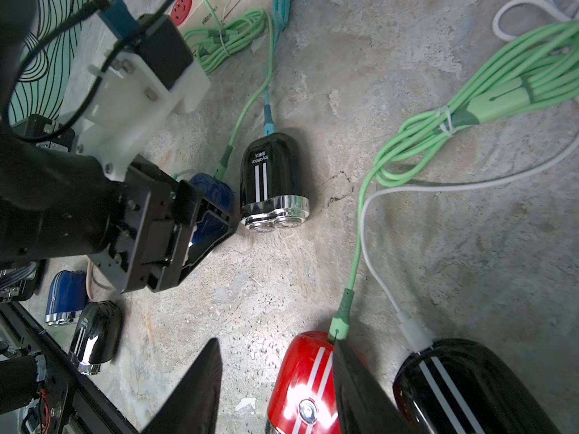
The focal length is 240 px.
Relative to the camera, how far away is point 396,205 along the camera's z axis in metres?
0.172

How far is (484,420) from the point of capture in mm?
112

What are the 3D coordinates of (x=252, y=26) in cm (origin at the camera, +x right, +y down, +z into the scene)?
(-3.9, -18.3, 24.8)

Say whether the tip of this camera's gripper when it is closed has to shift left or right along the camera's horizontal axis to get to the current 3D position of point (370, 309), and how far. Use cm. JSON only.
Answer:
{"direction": "right", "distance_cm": 5.9}

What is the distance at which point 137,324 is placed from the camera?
27.3 centimetres

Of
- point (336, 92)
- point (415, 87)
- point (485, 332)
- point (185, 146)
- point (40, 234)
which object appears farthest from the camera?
point (185, 146)

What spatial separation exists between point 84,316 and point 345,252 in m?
0.311

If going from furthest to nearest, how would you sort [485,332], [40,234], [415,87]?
[415,87]
[485,332]
[40,234]

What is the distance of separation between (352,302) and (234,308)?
103 millimetres

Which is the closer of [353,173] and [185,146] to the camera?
[353,173]

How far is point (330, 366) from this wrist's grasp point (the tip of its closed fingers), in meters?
0.069

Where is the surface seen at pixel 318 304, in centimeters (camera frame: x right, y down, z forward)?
(2.1, 6.0, 18.3)

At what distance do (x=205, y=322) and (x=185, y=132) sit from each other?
20.3 centimetres

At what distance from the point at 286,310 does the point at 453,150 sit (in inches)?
6.09

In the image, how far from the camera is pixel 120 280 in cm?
14.1

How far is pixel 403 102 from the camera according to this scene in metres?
0.181

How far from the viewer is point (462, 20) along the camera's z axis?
17.3 cm

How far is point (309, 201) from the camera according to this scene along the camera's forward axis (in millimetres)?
200

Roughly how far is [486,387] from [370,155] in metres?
0.136

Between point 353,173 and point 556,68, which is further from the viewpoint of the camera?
point 353,173

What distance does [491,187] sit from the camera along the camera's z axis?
151 mm

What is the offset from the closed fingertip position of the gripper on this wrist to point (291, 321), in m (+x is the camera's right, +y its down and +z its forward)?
(0.007, 0.026, 0.094)

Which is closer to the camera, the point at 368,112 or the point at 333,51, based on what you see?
the point at 368,112

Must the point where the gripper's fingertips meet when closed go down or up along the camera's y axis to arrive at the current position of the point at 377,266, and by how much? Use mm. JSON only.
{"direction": "up", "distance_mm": 19}

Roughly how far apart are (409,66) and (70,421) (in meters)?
0.521

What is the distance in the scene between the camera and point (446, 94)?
0.170 m

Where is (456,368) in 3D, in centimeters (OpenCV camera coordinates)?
(7.9, 6.8, 12.3)
